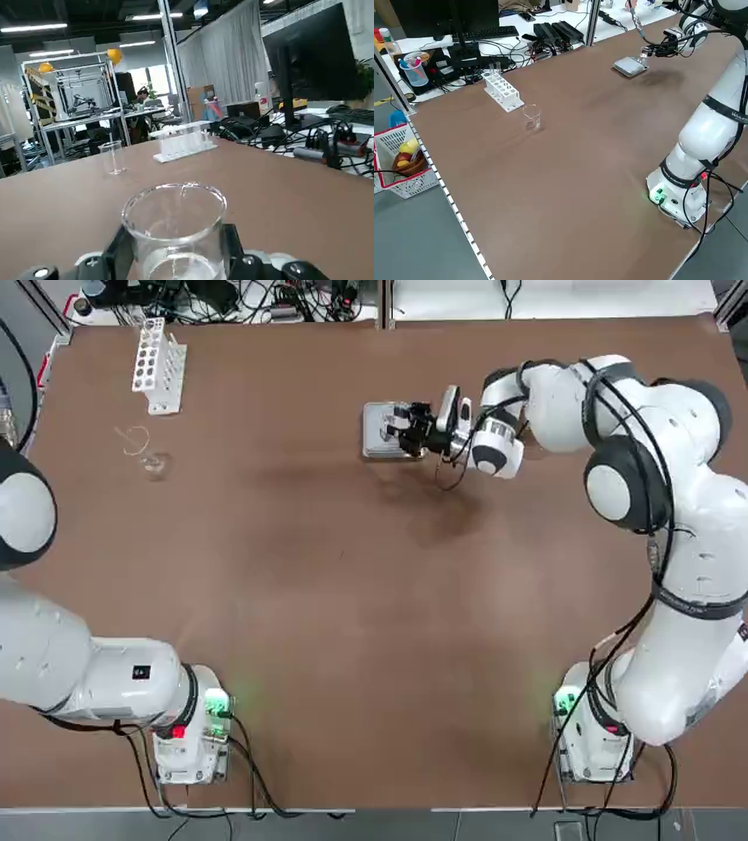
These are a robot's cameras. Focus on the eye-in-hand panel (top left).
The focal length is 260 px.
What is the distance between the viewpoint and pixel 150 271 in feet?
0.460

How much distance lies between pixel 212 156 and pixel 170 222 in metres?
0.699

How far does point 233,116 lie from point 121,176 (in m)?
0.648

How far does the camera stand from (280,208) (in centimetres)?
45.6

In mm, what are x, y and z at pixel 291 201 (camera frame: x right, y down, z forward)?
(189, 112, 470)

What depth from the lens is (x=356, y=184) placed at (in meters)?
0.485

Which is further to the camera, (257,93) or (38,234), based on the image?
(257,93)

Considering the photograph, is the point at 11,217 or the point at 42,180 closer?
the point at 11,217

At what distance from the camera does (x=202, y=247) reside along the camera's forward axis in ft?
0.453

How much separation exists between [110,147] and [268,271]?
0.827 meters

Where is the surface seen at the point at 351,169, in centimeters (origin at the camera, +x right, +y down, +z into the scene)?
(36.3, 6.5, 56.3)

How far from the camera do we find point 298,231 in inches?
14.98

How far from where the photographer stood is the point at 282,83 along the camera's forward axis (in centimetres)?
110.2

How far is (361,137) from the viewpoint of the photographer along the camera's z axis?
25.79 inches

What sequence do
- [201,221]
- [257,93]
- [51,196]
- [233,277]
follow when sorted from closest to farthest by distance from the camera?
1. [233,277]
2. [201,221]
3. [51,196]
4. [257,93]

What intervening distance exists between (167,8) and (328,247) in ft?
4.226

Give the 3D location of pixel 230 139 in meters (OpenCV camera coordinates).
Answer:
(0.174, -0.004, 1.040)

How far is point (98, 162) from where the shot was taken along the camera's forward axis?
111.4 centimetres

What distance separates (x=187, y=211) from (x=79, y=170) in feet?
3.129

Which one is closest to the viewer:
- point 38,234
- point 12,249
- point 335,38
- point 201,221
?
point 201,221

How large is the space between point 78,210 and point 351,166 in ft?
2.093

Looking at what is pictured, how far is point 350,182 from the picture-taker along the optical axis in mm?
497

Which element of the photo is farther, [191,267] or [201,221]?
[201,221]
